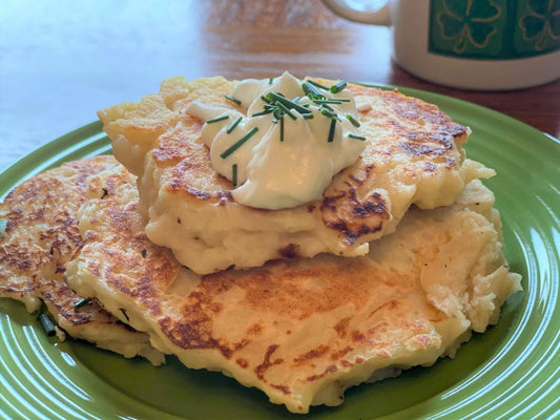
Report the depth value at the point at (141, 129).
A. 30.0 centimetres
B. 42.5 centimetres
A
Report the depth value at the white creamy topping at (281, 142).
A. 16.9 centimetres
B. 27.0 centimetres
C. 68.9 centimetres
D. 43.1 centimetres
B
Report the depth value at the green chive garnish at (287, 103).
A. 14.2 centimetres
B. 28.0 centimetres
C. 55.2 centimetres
B
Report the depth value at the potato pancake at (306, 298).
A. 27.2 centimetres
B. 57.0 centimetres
A
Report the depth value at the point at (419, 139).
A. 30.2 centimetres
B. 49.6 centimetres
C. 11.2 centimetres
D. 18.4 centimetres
A
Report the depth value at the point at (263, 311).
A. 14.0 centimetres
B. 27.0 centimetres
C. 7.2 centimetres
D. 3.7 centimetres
B
